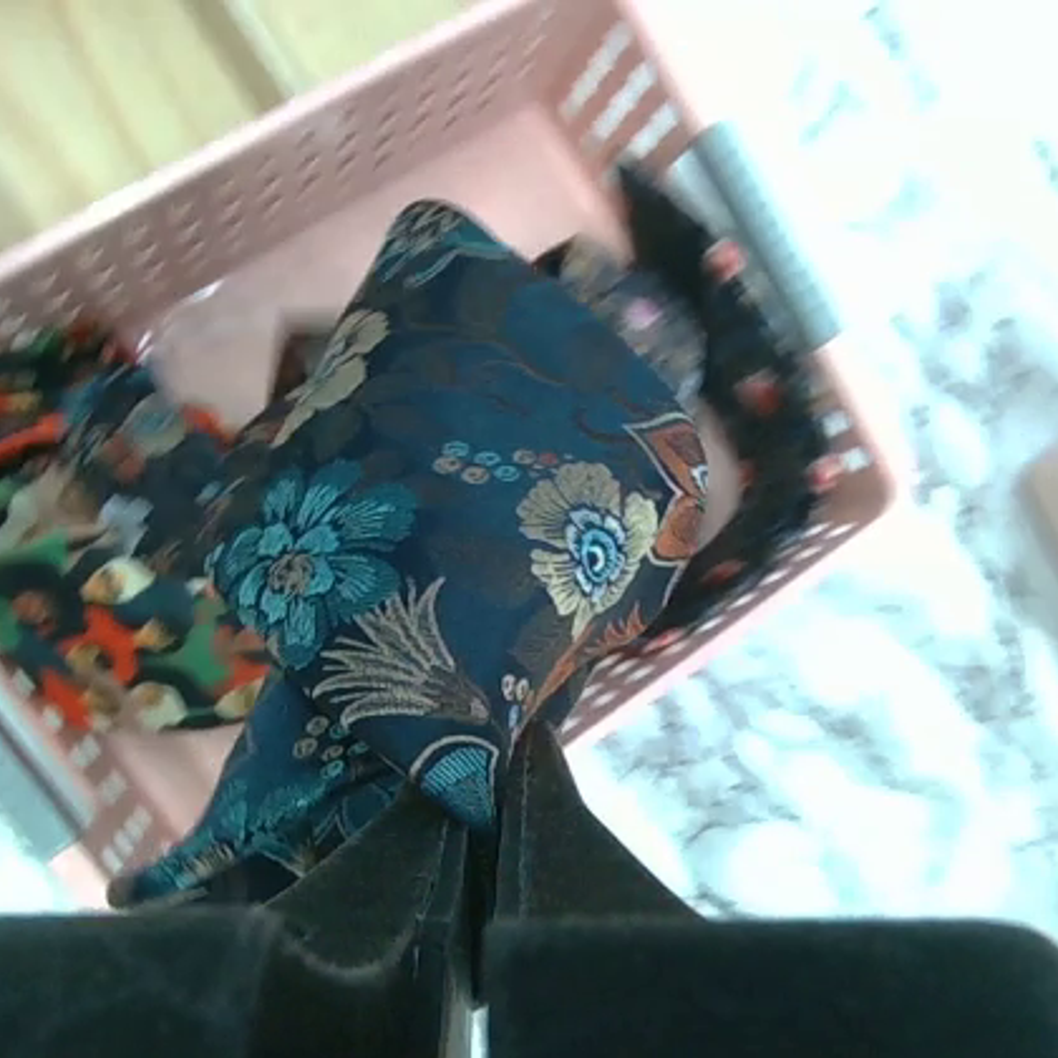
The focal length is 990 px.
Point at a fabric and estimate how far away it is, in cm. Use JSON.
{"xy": [59, 489], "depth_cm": 29.5}
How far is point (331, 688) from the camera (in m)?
0.12
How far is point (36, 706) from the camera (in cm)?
29.1
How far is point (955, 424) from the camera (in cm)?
44.0
